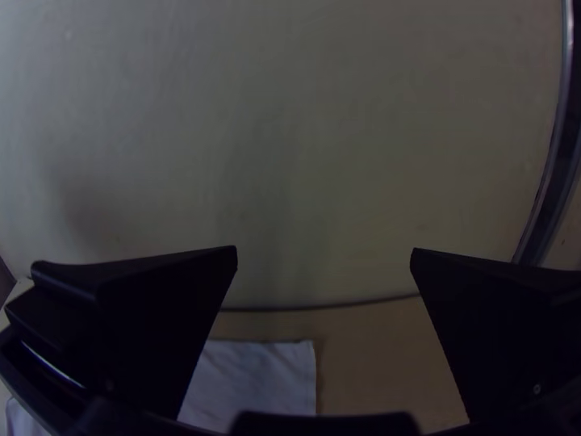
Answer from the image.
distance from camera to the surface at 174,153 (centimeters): 33.5
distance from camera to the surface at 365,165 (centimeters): 33.2
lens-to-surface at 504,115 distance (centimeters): 27.5
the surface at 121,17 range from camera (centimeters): 23.2
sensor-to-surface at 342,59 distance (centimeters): 26.2
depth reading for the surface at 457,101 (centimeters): 27.4
